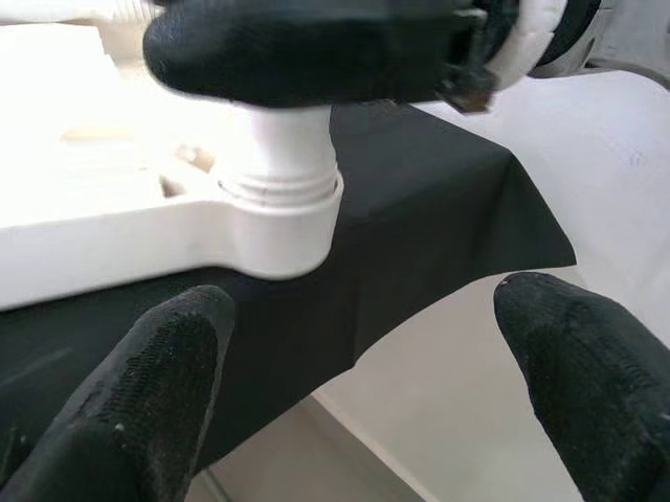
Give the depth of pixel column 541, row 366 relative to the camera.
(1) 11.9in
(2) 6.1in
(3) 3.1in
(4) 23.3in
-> (3)
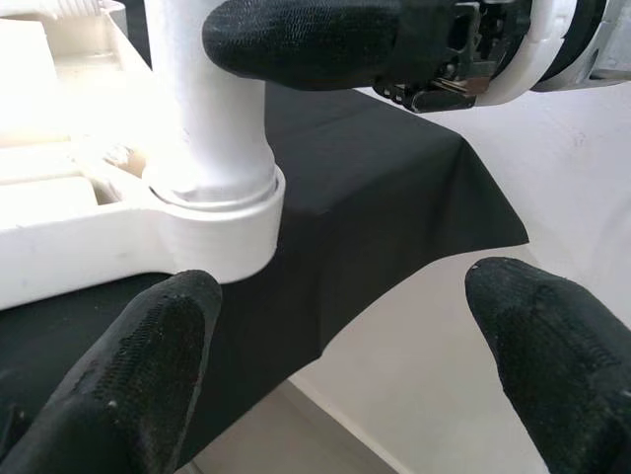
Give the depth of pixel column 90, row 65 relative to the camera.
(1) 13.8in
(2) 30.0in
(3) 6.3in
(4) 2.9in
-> (1)
